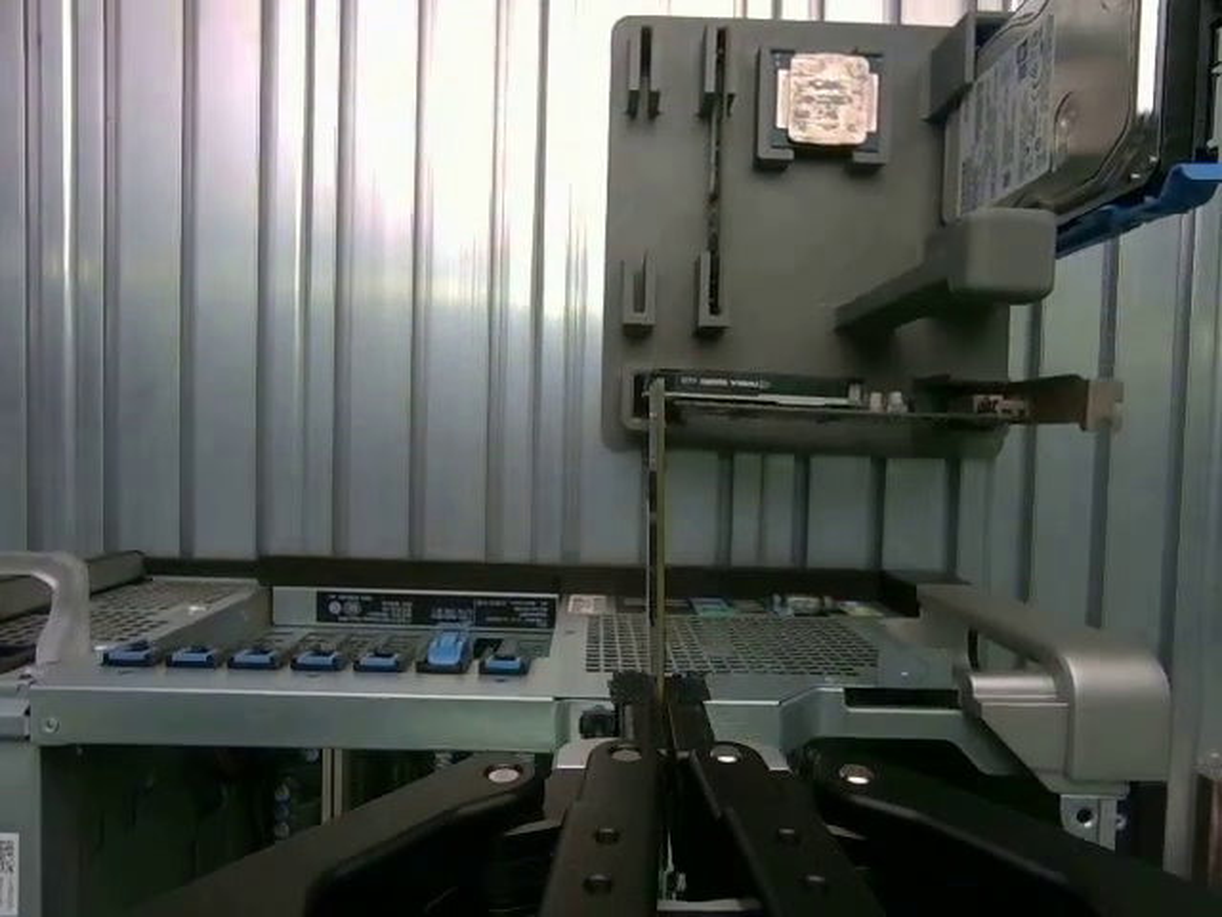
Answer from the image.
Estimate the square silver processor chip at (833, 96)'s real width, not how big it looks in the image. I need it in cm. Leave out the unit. 4.2
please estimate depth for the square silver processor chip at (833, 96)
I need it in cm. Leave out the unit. 36.2
